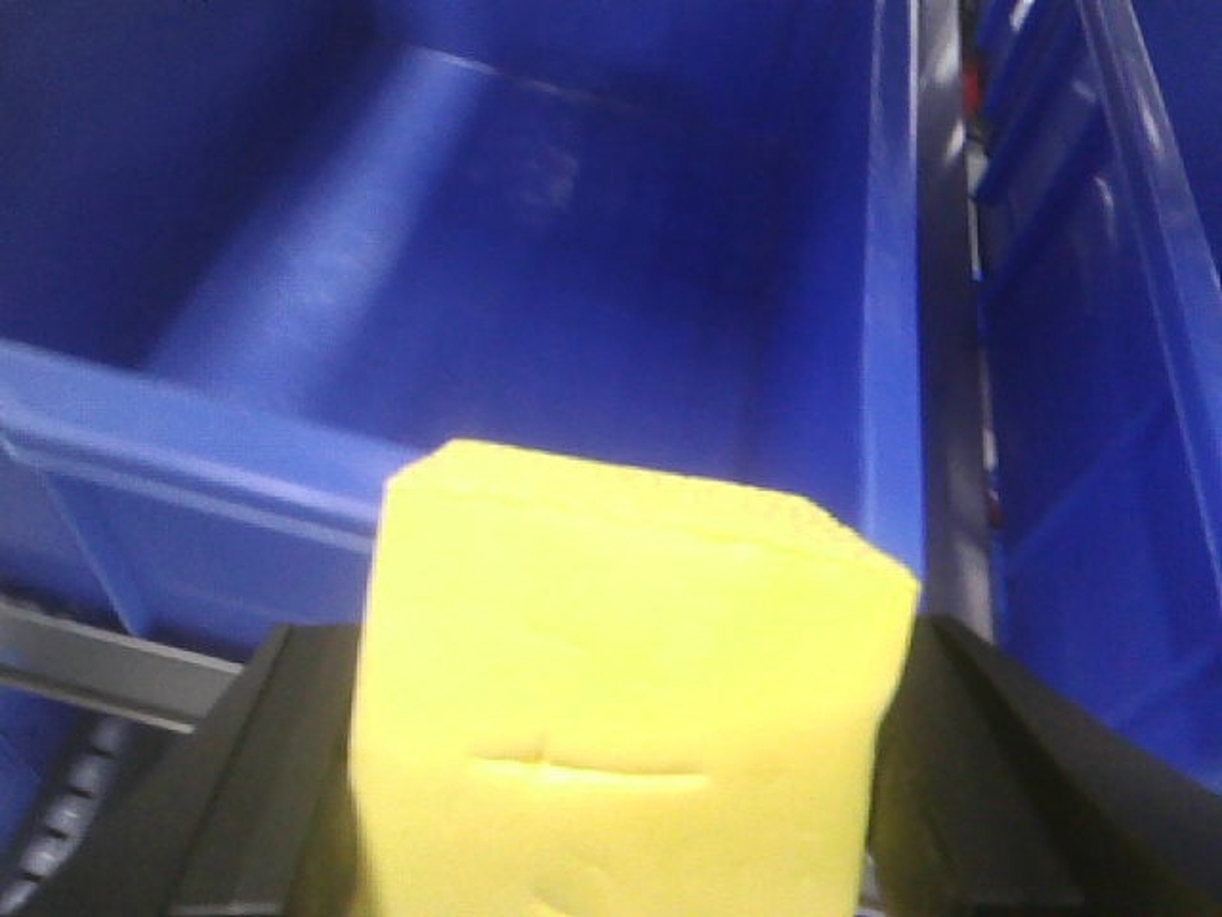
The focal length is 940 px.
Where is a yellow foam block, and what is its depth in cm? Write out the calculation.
Pixel: (631, 669)
Edges: (360, 668), (872, 752)
Apparent size = sqrt((872 - 360)**2 + (752 - 668)**2) = 519 px
Real size ~ 4.7 cm
Depth = focal length * real size / apparent size = 940 * 4.7 / 519 = 8.5 cm
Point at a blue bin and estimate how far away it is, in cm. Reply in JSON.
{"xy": [1096, 230], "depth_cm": 43.4}
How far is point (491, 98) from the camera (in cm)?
62.6
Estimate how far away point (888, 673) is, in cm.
8.5
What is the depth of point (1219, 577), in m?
0.280
